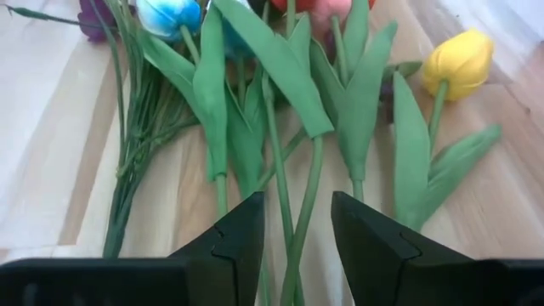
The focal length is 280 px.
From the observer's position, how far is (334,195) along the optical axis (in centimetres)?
10.3

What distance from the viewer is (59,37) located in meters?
0.20

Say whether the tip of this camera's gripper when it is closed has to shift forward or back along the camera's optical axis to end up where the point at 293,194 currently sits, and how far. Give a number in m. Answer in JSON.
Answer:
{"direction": "forward", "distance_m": 0.030}

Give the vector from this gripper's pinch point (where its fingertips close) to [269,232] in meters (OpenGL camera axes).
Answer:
(-0.012, -0.018, -0.020)

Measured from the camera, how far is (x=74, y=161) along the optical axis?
0.483 ft

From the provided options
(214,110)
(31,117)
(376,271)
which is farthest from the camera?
(31,117)

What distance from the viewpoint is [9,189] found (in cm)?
13.8

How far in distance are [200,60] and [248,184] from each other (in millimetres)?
72

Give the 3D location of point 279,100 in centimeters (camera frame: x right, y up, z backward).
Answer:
(0.4, 3.1, -16.2)

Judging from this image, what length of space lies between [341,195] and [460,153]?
9.0 cm

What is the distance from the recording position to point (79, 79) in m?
0.18

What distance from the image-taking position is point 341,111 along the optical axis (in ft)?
0.46

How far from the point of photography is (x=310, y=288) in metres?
0.12

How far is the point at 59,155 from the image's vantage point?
0.15 metres

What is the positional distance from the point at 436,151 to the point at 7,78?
27.4 cm

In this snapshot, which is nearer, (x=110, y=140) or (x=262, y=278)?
(x=262, y=278)

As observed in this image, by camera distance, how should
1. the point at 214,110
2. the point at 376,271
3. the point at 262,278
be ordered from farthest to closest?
the point at 214,110
the point at 262,278
the point at 376,271

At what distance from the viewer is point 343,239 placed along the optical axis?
9.2 cm

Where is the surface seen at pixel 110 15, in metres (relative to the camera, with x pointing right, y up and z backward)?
(-0.110, 0.094, -0.185)

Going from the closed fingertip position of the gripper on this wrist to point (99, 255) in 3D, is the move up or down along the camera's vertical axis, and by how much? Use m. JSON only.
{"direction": "down", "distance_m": 0.027}

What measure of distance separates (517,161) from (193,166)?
7.05 inches

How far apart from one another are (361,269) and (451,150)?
4.22 inches

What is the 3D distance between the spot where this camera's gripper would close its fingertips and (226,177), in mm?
40

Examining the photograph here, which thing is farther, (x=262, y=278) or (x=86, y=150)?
(x=86, y=150)

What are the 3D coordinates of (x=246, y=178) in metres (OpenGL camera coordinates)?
(-0.013, -0.012, -0.138)

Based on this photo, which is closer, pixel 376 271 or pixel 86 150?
pixel 376 271
